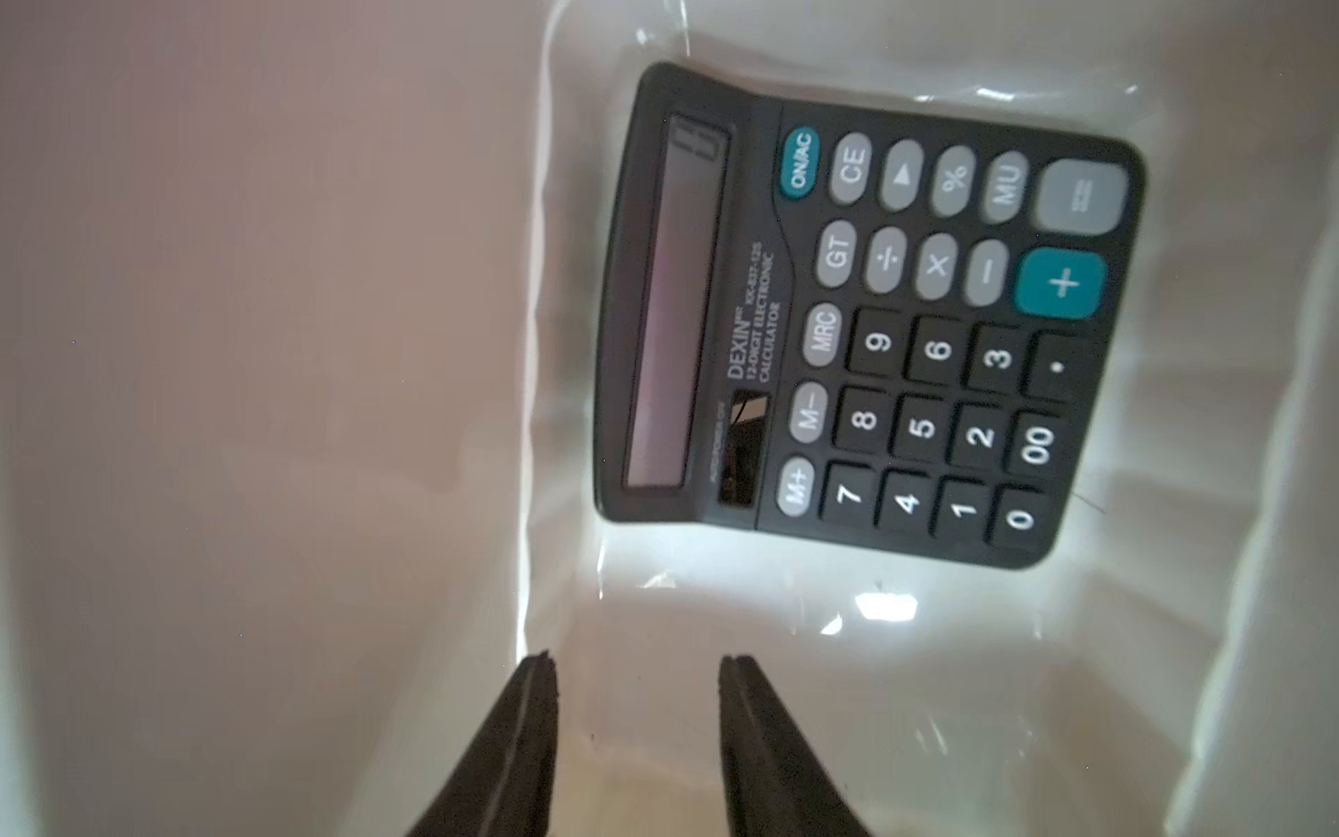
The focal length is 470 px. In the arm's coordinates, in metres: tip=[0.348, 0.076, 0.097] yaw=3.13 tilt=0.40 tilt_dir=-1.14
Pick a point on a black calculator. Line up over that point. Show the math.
Black calculator: pixel (870, 319)
Going straight down, the gripper lands at: (690, 533)
Gap right in the picture ≈ 0.054 m
Gap up in the picture ≈ 0.073 m
Picture right, in the arm's axes = (cos(yaw), sin(yaw)) = (cos(3.13), sin(3.13)) = (-1.000, 0.012)
Picture up, in the arm's axes = (-sin(yaw), cos(yaw)) = (-0.012, -1.000)
Move = gap right * picture right + gap up * picture up = 0.054 * (-1.000, 0.012) + 0.073 * (-0.012, -1.000) = (-0.055, -0.072) m
New position = tip + move = (0.348, 0.076) + (-0.055, -0.072) = (0.293, 0.004) m
Length of the move = sqrt((-0.055)^2 + (-0.072)^2) = 0.091 m
Lined up to begin with (within 0.02 m)? 0.091 >= 0.02, so no
